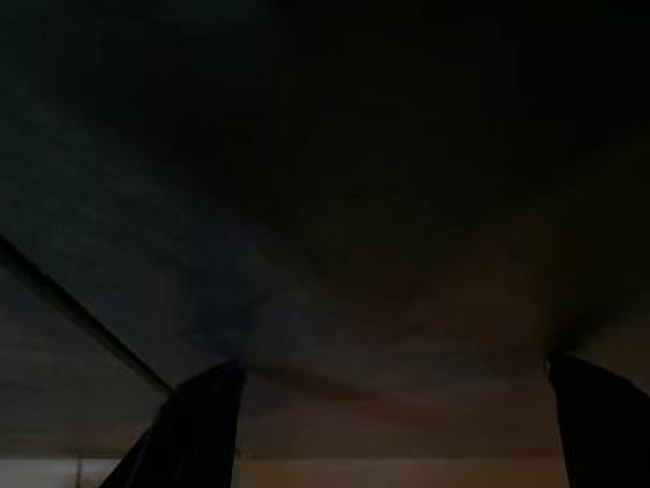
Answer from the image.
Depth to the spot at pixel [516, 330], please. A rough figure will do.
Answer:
4in.
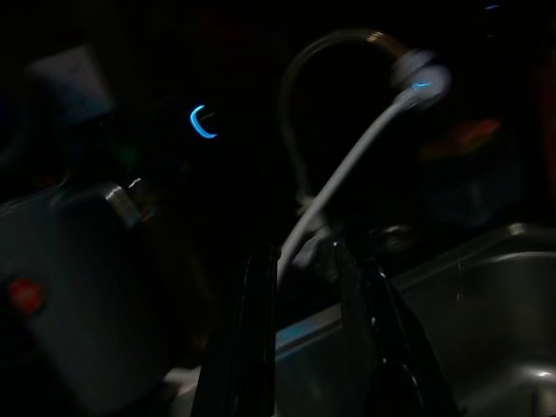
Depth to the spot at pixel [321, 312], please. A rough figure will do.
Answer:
18in.
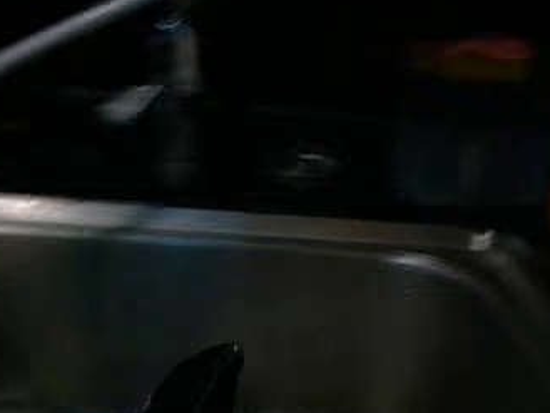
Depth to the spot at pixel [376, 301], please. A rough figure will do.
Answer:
22in.
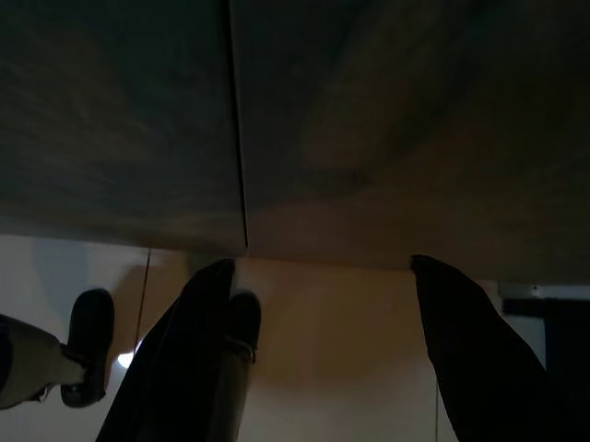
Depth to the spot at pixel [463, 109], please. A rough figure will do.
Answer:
4in.
